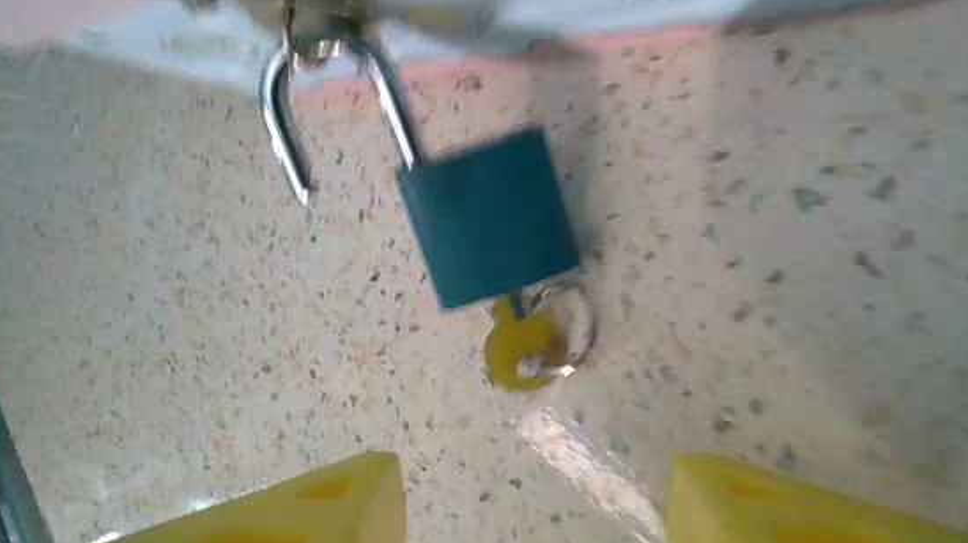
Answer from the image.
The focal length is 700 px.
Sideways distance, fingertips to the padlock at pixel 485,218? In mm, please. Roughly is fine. 8 mm left
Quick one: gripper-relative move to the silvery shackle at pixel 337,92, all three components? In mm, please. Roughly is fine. 48 mm left, 27 mm up and 99 mm forward
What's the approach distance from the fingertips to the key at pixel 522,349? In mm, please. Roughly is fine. Approximately 33 mm
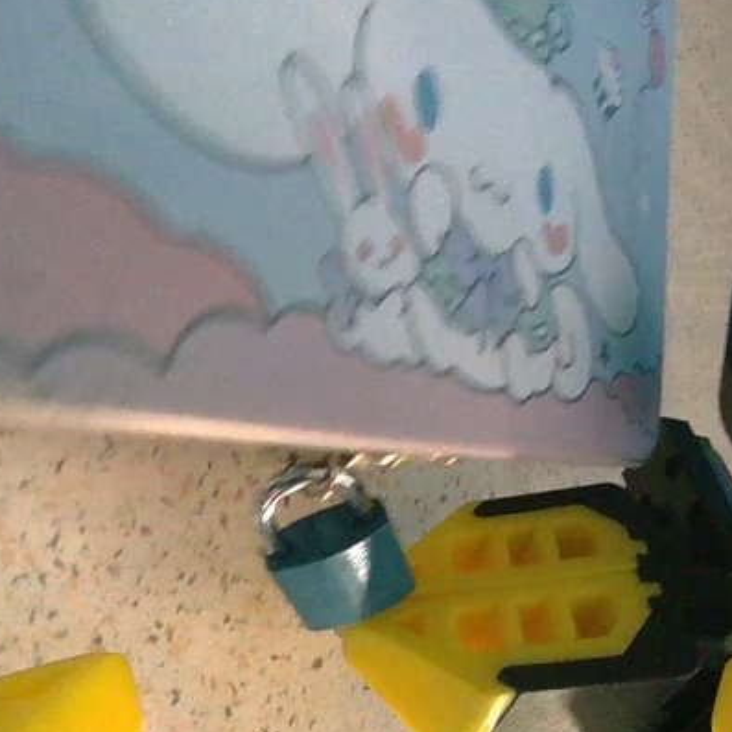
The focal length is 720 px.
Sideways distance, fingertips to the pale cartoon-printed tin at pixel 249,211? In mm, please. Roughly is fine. 19 mm left
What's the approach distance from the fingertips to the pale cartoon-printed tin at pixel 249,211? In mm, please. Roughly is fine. Approximately 12 mm
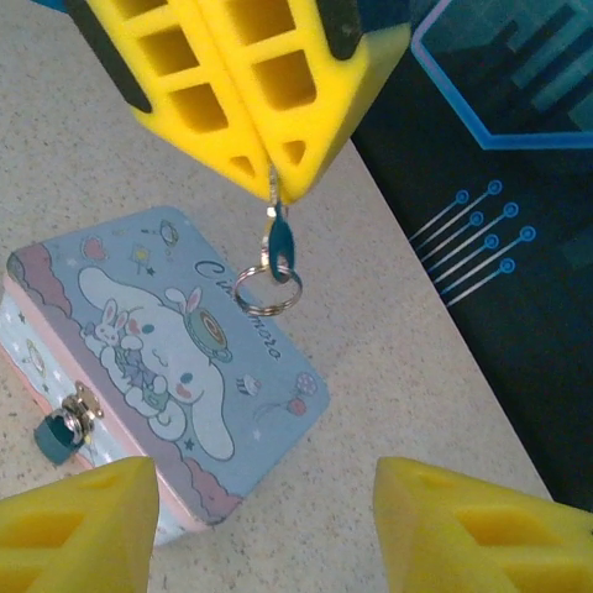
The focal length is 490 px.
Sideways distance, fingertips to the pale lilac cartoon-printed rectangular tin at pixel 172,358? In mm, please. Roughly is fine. 50 mm left
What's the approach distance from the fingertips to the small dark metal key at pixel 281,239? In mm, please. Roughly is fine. Approximately 32 mm
